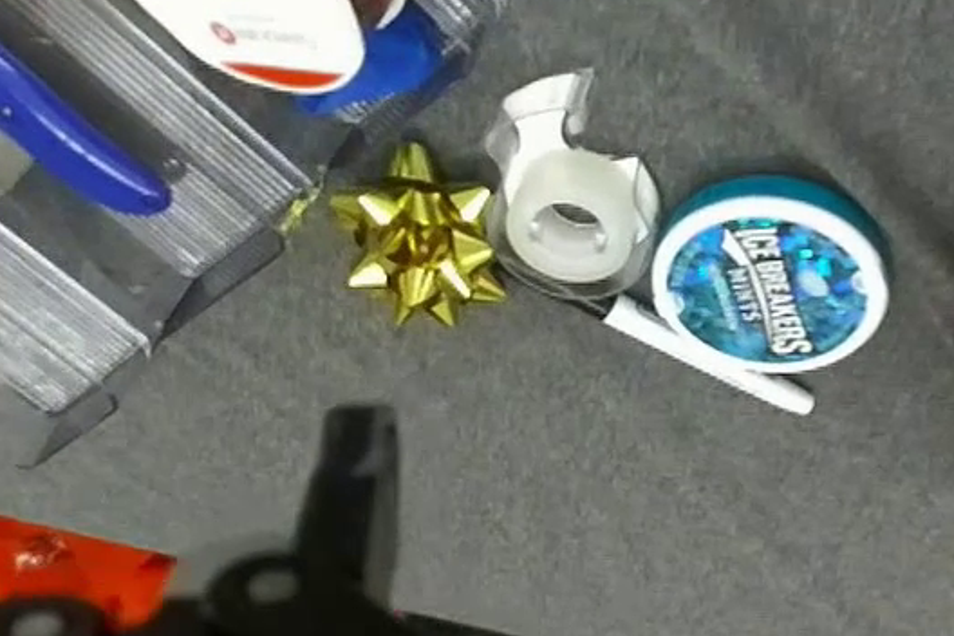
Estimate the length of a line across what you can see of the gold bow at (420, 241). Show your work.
Real size ≈ 6.9 cm
Edges: (397, 147), (441, 325)
Size in the image = √((441 - 397)² + (325 - 147)²) = 183 px
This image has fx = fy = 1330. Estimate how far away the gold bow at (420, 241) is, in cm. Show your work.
Distance = focal length · real size / size in the image = 1330 · 6.9 / 183 = 50.1 cm
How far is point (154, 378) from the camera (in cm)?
59.2
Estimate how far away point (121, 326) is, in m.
0.470
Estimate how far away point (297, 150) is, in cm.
44.4
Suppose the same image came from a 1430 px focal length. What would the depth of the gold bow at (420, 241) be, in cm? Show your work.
Distance = focal length · real size / size in the image = 1430 · 6.9 / 183 = 53.9 cm
